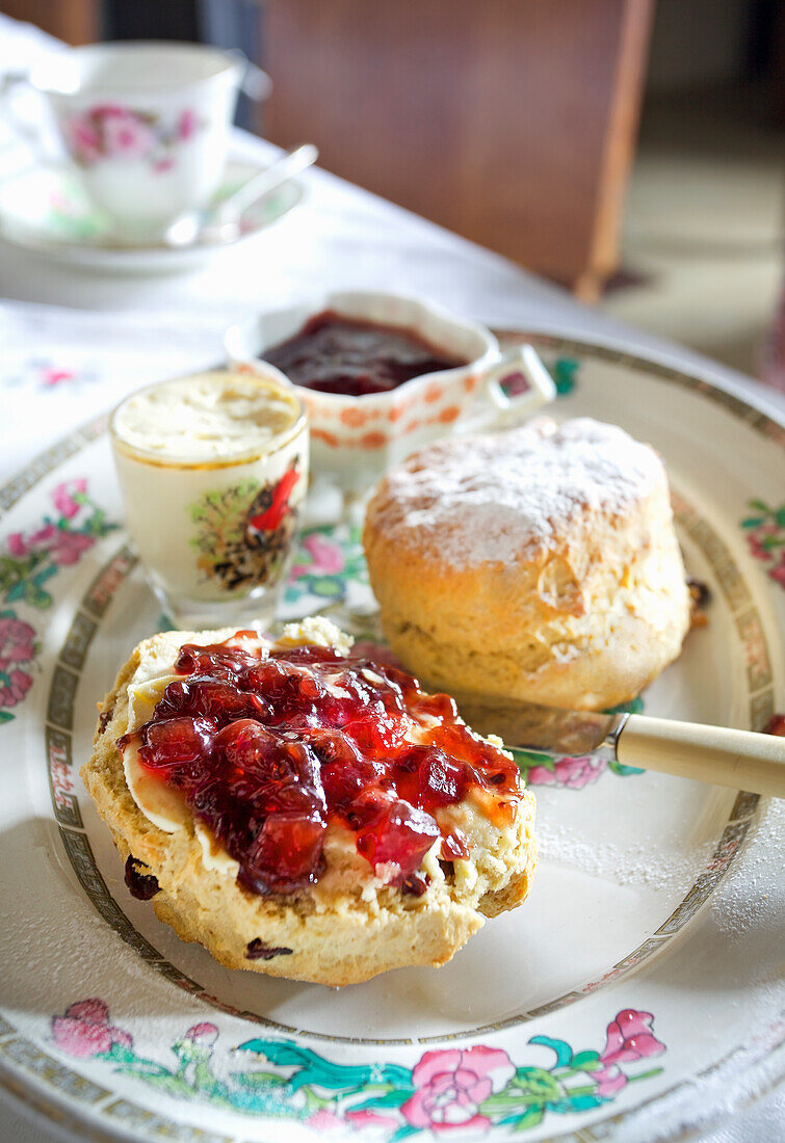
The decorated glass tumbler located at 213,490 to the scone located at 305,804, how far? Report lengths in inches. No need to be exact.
Best guess: 3 inches.
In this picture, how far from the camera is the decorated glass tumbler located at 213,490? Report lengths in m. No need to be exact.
Approximately 0.30 metres.
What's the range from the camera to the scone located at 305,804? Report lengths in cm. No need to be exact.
The camera is 24 centimetres from the scone located at 305,804.
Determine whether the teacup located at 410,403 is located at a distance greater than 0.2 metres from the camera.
yes
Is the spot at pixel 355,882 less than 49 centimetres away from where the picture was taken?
yes
